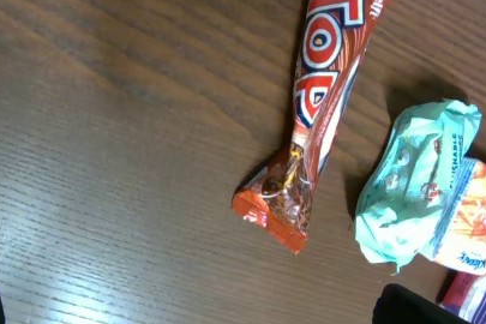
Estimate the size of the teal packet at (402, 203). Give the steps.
Real size ≈ 11.2 cm
Opposite edges: (375, 262), (452, 101)
Size in the image = √((452 − 375)² + (262 − 101)²) = 178 px
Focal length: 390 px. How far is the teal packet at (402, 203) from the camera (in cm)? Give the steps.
Distance from the camera = focal length × real size / size in the image = 390 × 11.2 / 178 = 24.5 cm
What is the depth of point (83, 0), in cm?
21.9
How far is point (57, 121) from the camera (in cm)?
22.9
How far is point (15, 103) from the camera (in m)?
0.223
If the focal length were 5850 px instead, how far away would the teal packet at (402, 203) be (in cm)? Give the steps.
Distance from the camera = focal length × real size / size in the image = 5850 × 11.2 / 178 = 368.1 cm
